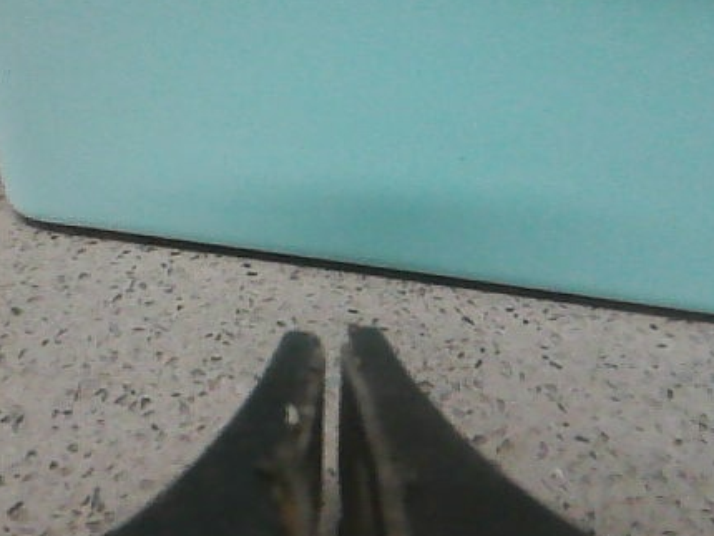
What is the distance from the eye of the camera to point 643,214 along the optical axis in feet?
0.597

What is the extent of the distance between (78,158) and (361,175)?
64 mm

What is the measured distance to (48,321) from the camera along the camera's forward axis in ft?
0.584

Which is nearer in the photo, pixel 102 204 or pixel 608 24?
pixel 608 24

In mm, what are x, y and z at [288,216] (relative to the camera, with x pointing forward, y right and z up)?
(189, -16, 12)

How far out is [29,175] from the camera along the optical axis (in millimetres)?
187

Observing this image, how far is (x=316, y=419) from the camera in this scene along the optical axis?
8.9 cm

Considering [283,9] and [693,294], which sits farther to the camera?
[693,294]

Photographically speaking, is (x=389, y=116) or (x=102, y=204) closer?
(x=389, y=116)

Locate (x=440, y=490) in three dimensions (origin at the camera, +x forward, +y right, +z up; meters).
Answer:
(0.073, 0.007, -0.019)

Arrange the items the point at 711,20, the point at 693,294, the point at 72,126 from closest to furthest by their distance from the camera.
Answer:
the point at 711,20
the point at 72,126
the point at 693,294

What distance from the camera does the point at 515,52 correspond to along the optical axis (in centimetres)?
15.5

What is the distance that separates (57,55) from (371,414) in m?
0.114

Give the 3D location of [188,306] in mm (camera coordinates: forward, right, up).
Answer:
(187, -38, -9)

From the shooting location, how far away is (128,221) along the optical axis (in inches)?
7.66

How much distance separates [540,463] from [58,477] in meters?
0.092

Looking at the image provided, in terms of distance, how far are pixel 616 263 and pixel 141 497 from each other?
0.115 m

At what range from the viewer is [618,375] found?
0.622 feet

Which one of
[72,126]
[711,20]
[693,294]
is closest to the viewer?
[711,20]

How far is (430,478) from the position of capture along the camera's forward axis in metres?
0.075

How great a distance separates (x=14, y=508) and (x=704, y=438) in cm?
13.7

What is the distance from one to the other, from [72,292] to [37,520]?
5.5cm

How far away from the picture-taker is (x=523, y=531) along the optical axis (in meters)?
0.065
